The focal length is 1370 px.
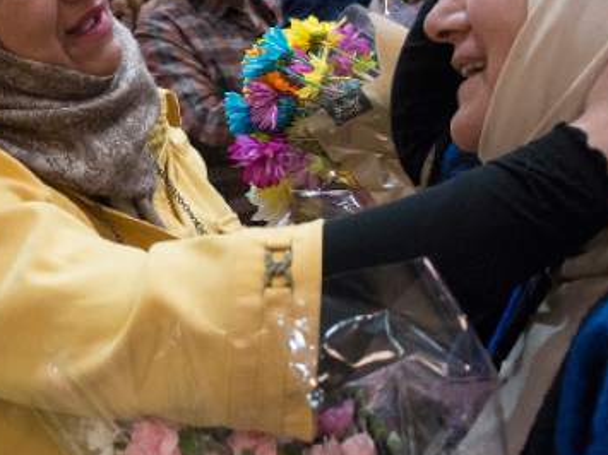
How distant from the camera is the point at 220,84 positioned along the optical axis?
13.3 feet

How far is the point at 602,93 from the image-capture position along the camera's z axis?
1.19m

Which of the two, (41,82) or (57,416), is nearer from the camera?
(57,416)

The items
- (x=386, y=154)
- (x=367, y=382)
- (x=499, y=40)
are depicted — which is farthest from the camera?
(x=386, y=154)

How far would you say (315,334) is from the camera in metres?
1.06

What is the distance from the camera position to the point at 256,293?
1.07m

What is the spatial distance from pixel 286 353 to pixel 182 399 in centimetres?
9

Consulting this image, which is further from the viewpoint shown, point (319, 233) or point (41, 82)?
point (41, 82)

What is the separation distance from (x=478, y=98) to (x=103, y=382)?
49 centimetres

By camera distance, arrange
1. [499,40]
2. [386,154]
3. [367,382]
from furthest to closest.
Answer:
[386,154], [499,40], [367,382]

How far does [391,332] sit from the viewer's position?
106 centimetres

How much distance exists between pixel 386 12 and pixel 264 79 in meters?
1.10

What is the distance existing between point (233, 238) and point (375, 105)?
3.30ft

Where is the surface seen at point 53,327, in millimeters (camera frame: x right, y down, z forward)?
(-204, 82, 1102)

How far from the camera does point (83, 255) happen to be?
3.77 feet

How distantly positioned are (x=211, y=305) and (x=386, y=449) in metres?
0.17

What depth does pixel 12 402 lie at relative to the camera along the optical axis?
1202mm

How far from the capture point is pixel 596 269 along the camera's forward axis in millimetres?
1179

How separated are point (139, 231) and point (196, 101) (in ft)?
7.99

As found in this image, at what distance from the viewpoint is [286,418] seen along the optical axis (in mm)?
1060

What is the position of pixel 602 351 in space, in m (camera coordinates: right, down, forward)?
(0.23, 0.10, 1.08)

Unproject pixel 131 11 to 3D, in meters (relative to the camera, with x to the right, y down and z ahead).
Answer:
(-1.39, -1.74, 10.90)
